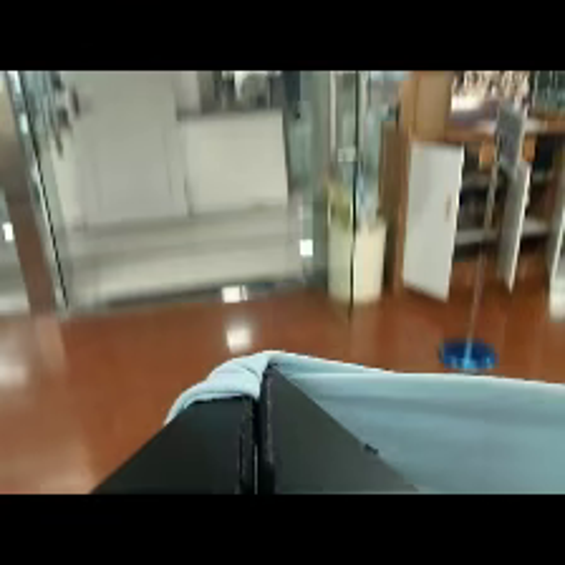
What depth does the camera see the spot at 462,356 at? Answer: Estimated at 4 feet.
